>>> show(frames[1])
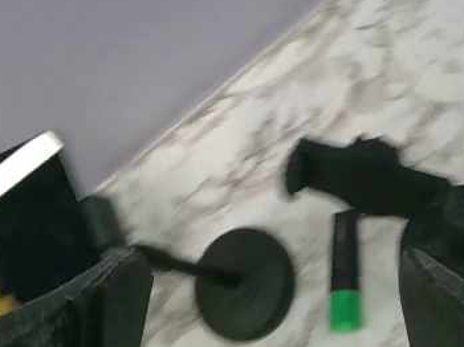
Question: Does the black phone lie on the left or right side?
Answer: left

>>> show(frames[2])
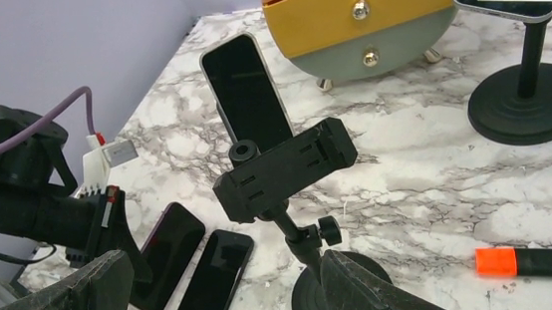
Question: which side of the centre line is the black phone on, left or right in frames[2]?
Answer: left

